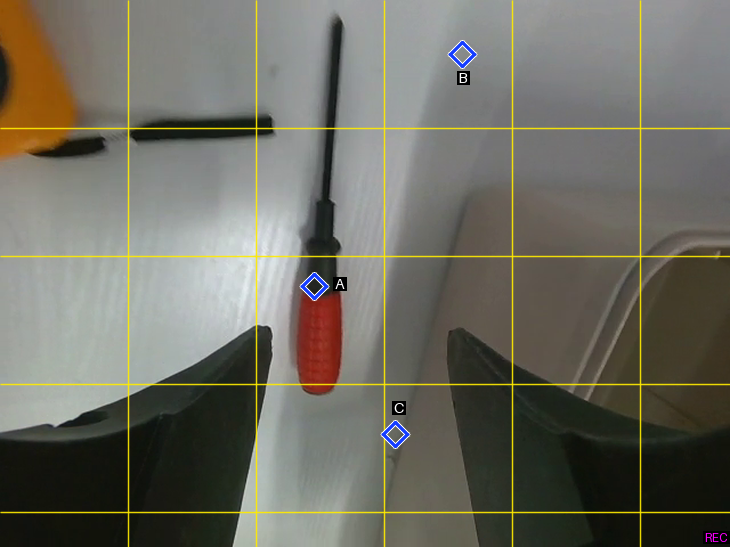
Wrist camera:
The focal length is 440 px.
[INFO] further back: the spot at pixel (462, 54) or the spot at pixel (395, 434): The spot at pixel (395, 434)
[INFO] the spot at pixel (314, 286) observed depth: 20.1cm
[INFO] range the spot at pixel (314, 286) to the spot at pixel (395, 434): 14.0cm
